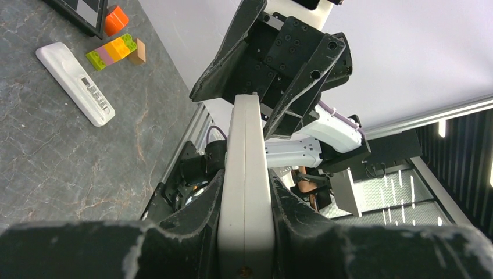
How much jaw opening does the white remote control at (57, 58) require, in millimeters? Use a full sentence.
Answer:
For the white remote control at (57, 58), the width is 42 mm.
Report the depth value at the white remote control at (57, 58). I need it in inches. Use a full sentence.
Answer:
The white remote control at (57, 58) sits 14.0 in from the camera.
